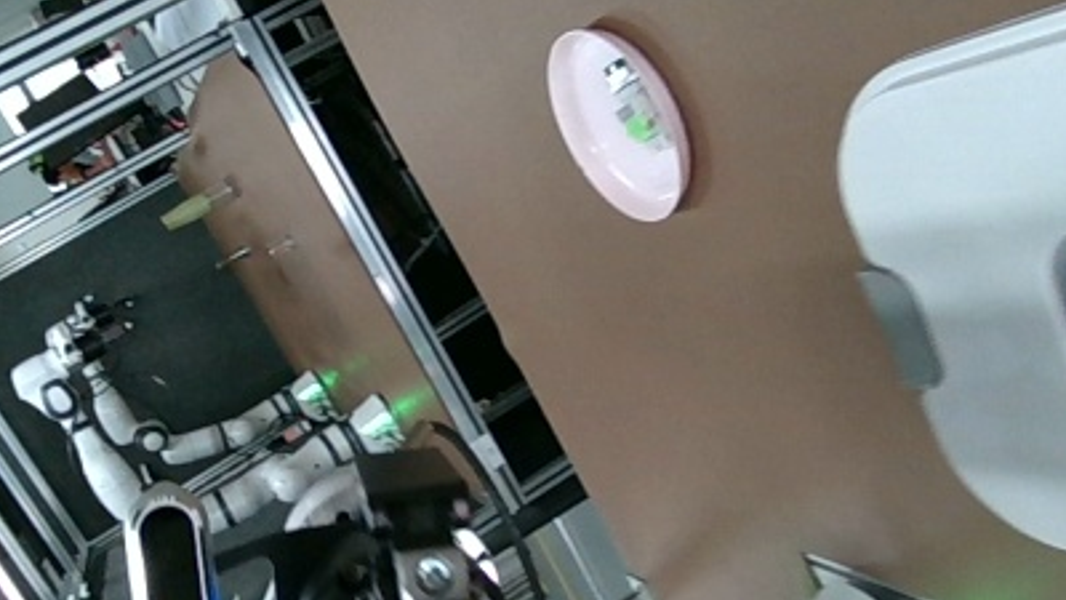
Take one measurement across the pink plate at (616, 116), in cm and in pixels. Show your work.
Real size ≈ 18.3 cm
Edge pixels: (574, 29), (667, 215)
Size in the image = √((667 − 574)² + (215 − 29)²) = 208 px
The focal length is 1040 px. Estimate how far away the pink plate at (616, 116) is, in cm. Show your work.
Distance = focal length × real size / size in the image = 1040 × 18.3 / 208 = 91.5 cm
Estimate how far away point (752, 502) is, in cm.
112.9
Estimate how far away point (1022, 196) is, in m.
0.383
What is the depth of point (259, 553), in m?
0.343
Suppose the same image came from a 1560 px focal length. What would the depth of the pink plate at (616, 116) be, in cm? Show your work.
Distance = focal length × real size / size in the image = 1560 × 18.3 / 208 = 137.2 cm
